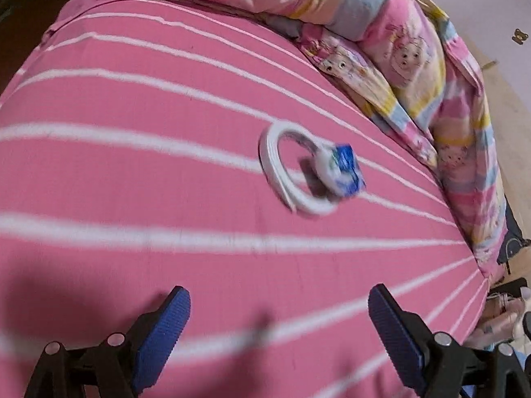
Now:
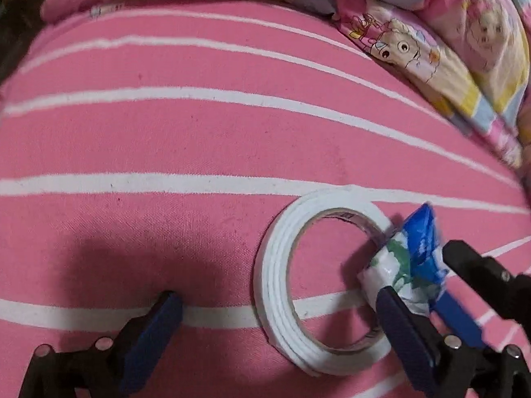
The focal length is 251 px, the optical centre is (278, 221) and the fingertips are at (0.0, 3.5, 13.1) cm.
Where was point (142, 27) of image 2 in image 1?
[185, 18]
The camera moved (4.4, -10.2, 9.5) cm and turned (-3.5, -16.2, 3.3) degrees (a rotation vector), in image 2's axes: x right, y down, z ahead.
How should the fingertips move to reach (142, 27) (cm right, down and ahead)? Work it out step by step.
Same point in image 1: (185, 18)
Lens distortion: noticeable, but triangulation still works here
With the camera's turn undone = (185, 18) rotated by (3.5, 16.2, -3.3) degrees = (246, 10)
Disparity in x = 246 - 142 = 104 px
Pixels from centre = 246 - 278 = -32 px
Depth = (focal length * move right - pixels from centre * move ahead) / disparity = (251 * 4.4 - (-32) * 9.5) / 104 = (1104.4 - (-304)) / 104 = 1408.4 / 104 = 13.5 cm
Right of the camera ≈ -11.1 cm
Down from the camera ≈ -15.9 cm
Offset = (right, down, depth) - fingertips = (-11.1, -15.9, 13.5) - (0.0, 3.5, 13.1) = (-11.1, -19.4, 0.4) cm
Is that point where the fingertips would close? no
